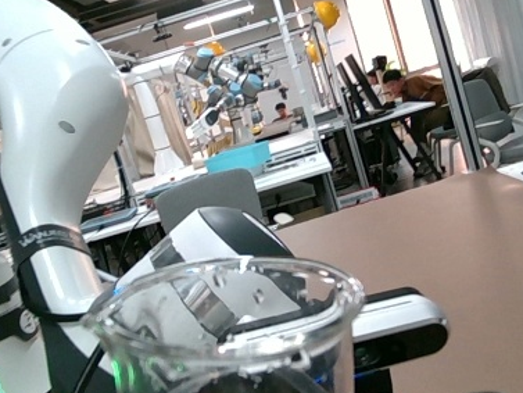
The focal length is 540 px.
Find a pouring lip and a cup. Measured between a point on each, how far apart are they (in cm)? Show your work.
Pouring lip: pixel (314, 333), depth ≈ 9.9 cm
Cup: pixel (230, 352), depth ≈ 9.3 cm
Difference across the image ≈ 1.5 cm
Depth difference = 9.9 - 9.3 = 0.6 cm
Straight-line distance = √(difference across the image² + depth difference²) = √(1.5² + 0.6²) = 1.6 cm
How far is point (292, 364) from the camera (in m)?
0.096
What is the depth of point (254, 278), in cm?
13.2
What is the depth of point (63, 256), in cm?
40.0
